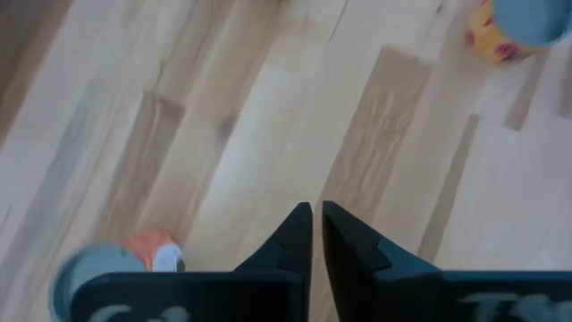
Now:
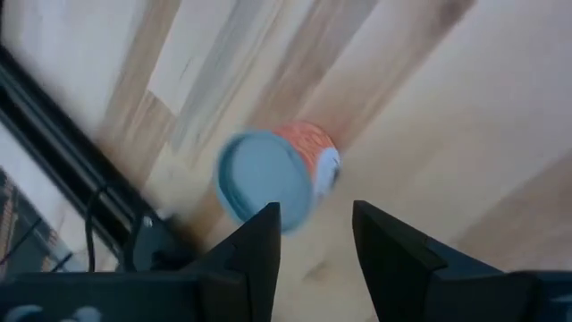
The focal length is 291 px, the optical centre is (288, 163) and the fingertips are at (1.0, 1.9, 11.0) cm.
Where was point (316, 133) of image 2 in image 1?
[155, 234]
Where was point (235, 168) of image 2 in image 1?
[73, 283]
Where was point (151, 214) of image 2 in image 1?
out of view
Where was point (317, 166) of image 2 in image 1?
[154, 257]
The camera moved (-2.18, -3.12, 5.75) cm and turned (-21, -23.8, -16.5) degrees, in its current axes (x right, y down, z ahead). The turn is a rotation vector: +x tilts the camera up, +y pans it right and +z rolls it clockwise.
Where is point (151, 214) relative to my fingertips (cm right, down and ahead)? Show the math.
Match in image 1: out of view, so can't triangulate
Depth ≈ 27.1 cm
Right of the camera = (x - centre x) · depth / focal length = (151 - 288) · 27.1 / 291 = -12.8 cm
Down from the camera = (y - centre y) · depth / focal length = (214 - 163) · 27.1 / 291 = 4.7 cm
Offset = (right, down, depth) - fingertips = (-12.8, 4.7, 27.1) - (1.0, 1.9, 11.0) = (-13.8, 2.8, 16.1) cm
Is that point where the fingertips would close? no
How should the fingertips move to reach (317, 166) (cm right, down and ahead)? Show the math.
Match in image 1: (154, 257)
Lens distortion: small
Without the rotation = (154, 257) rotated by (21, 23.8, 16.5) degrees = (281, 123)
Parallax in y = 123 - 166 = -43 px
Pixels from centre = 123 - 163 = -40 px
Depth = (focal length · move down - pixels from centre · move ahead) / parallax = (291 · (-3.12) - (-40) · 5.75) / (-43) = (-907.92 - (-230)) / (-43) = -677.92 / (-43) = 15.8 cm
Right of the camera = (x - centre x) · depth / focal length = (317 - 288) · 15.8 / 291 = 1.6 cm
Down from the camera = (y - centre y) · depth / focal length = (166 - 163) · 15.8 / 291 = 0.2 cm
Offset = (right, down, depth) - fingertips = (1.6, 0.2, 15.8) - (1.0, 1.9, 11.0) = (0.6, -1.7, 4.8) cm
Is that point where the fingertips would close? no
